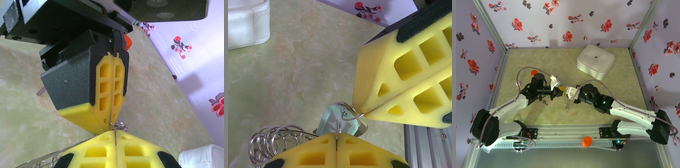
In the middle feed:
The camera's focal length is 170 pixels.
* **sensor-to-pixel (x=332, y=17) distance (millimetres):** 572
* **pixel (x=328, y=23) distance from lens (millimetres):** 536
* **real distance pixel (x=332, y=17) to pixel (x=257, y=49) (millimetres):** 296
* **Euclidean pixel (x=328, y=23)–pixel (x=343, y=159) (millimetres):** 521
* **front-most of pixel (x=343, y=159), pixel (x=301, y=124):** pixel (x=343, y=159)
